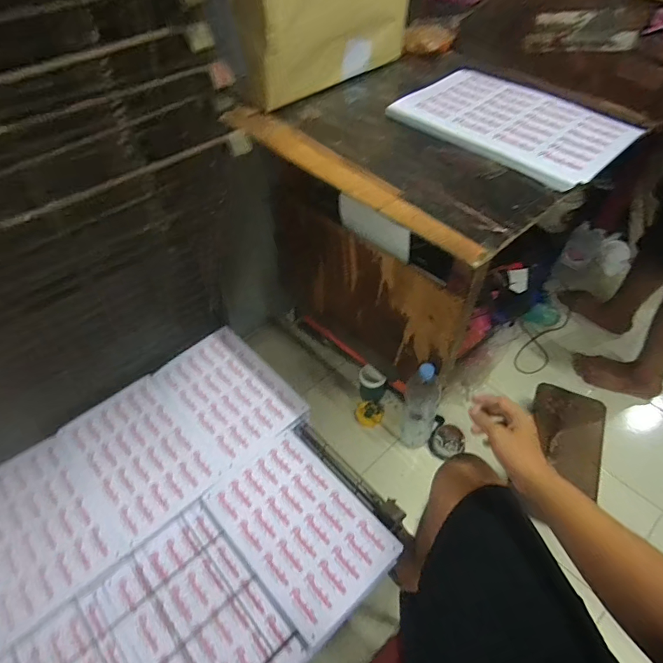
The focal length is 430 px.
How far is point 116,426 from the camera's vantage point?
0.909 metres

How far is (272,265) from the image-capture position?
1.286 meters

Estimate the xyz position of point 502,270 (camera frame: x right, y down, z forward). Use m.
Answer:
(0.394, -0.137, 0.978)

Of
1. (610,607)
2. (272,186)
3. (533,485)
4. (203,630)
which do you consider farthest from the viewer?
(272,186)

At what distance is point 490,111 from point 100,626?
1.069 metres

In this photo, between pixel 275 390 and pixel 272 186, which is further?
pixel 272 186

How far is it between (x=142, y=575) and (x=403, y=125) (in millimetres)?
890

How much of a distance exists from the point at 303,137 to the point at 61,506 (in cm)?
79.5

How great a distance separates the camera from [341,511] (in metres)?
0.778

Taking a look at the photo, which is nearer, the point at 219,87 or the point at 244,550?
the point at 219,87

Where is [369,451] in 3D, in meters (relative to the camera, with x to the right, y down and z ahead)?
(0.106, 0.334, 1.163)

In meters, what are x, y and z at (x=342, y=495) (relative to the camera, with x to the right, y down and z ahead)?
(0.022, 0.314, 0.797)

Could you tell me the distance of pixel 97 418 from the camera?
3.067 feet

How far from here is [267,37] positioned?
2.215 feet

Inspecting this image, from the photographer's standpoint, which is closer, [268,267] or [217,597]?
[217,597]

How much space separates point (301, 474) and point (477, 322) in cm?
56.8

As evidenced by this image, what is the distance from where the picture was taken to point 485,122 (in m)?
0.694

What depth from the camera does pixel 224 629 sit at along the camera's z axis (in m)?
0.685

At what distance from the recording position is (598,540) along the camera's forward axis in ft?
1.399

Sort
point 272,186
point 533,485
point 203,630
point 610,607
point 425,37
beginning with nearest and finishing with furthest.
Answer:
point 610,607
point 533,485
point 203,630
point 425,37
point 272,186

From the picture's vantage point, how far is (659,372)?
4.008ft

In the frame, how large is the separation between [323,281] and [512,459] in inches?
30.22

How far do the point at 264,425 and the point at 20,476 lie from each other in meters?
0.486
